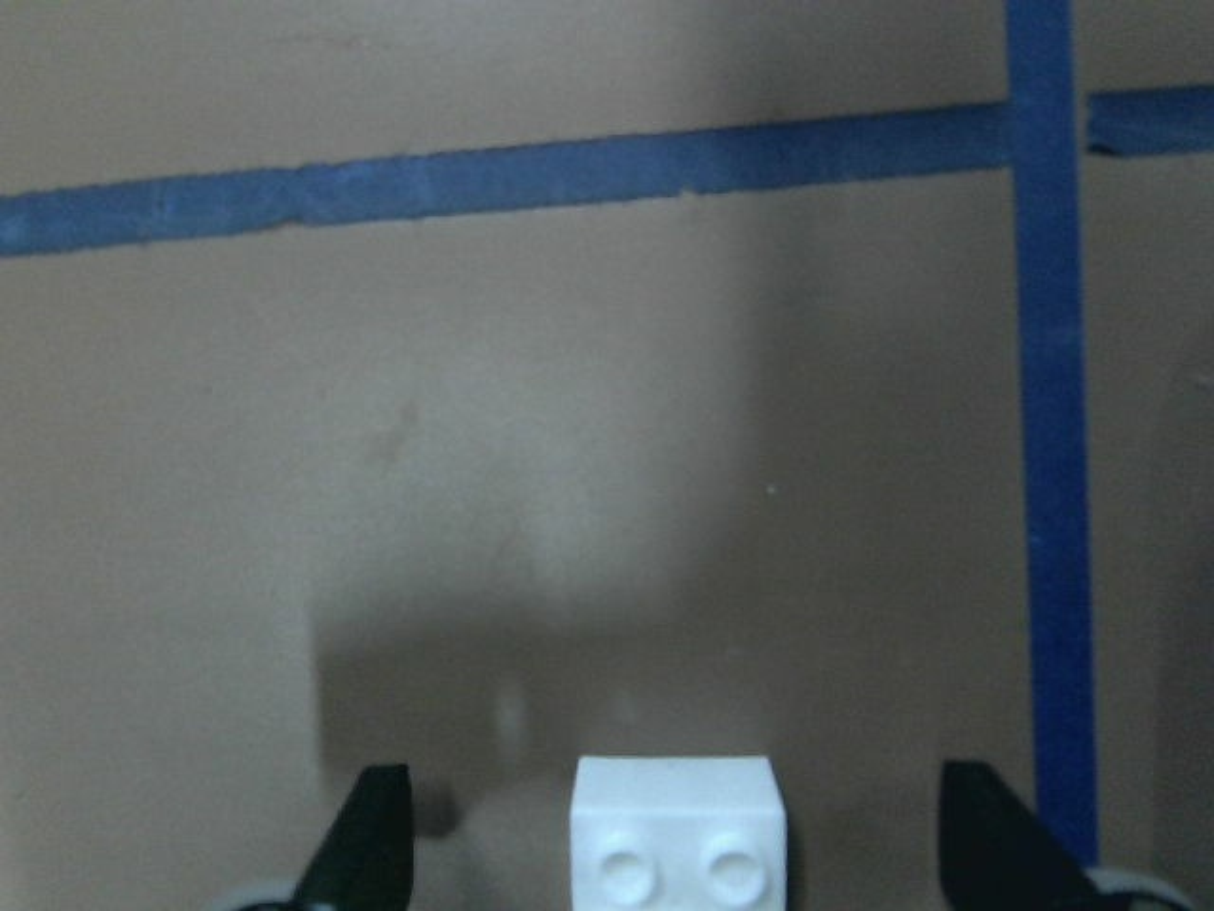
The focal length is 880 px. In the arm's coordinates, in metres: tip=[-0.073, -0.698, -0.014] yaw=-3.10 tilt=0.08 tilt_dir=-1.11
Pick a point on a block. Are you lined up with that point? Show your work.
Block: at (685, 834)
Spot straight below the gripper: (680, 774)
Offset right in the image ≈ 0.000 m
Offset up in the image ≈ 0.001 m
Image right, in the arm's axes = (cos(yaw), sin(yaw)) = (cos(-3.10), sin(-3.10)) = (-0.999, -0.042)
Image up, in the arm's axes = (-sin(yaw), cos(yaw)) = (0.042, -0.999)
Move = offset right * image right + offset up * image up = 0.000 * (-0.999, -0.042) + 0.001 * (0.042, -0.999) = (0.000, -0.001) m
Goal = tip + move = (-0.073, -0.698) + (0.000, -0.001) = (-0.073, -0.699) m
Length of the move = sqrt(0.000^2 + (-0.001)^2) = 0.001 m
Lined up (within 0.02 m)? 0.001 < 0.02, so yes
